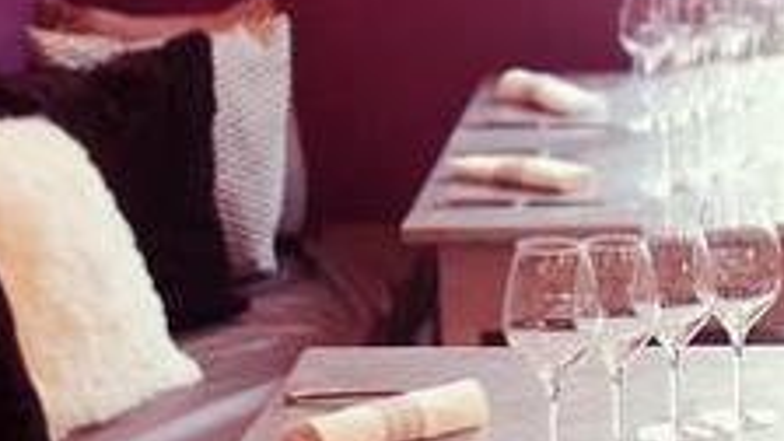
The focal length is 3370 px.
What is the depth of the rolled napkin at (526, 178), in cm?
472.7
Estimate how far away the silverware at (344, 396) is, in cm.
344.3
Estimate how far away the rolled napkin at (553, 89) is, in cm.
538.7
